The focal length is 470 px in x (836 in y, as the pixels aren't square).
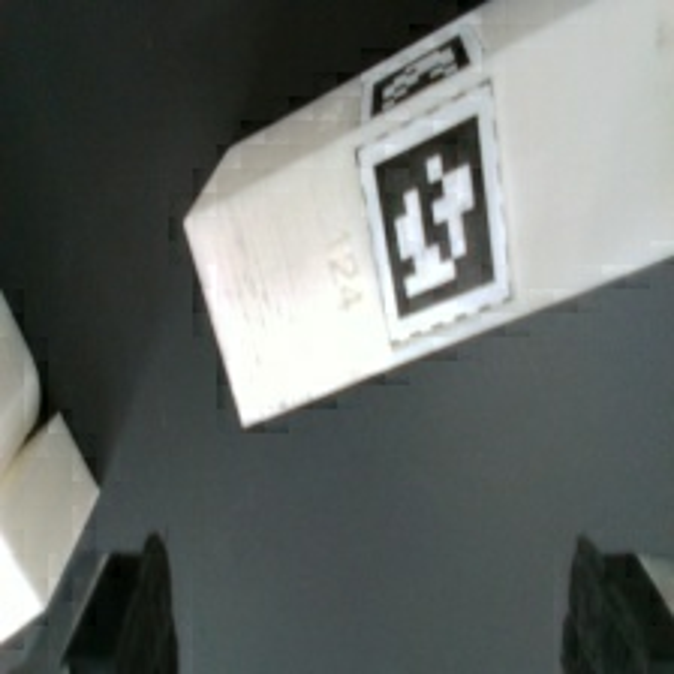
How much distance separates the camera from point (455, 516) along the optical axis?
0.15 m

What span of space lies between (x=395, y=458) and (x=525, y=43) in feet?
0.27

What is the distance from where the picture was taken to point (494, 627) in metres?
0.16

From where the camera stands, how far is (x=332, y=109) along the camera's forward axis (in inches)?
4.14

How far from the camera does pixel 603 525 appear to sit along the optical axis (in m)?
0.14

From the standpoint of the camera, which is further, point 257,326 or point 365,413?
point 365,413

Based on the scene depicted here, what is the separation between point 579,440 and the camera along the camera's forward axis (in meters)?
0.14

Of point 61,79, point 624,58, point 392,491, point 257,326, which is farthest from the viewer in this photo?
point 392,491

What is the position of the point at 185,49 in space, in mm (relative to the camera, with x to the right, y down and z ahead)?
(-39, -40, 119)

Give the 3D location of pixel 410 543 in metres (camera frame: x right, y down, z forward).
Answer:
(0.022, 0.039, 0.154)

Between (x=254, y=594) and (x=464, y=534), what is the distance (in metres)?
0.07

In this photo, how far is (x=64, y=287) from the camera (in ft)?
0.47

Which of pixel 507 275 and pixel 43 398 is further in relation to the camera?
pixel 43 398

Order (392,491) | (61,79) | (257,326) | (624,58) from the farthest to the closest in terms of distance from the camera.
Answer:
(392,491) → (61,79) → (257,326) → (624,58)

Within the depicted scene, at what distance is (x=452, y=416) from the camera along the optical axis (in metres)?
0.14

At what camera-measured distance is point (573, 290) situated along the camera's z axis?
0.305ft

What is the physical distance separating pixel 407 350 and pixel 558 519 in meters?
0.08

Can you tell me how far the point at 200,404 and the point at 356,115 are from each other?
80 millimetres

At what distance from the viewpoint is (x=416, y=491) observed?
149mm

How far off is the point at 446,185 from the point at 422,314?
16 mm

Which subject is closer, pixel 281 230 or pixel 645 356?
pixel 281 230

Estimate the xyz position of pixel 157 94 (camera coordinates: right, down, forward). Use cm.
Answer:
(-4.7, -3.4, 12.3)

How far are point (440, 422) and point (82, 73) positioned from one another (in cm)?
11.1
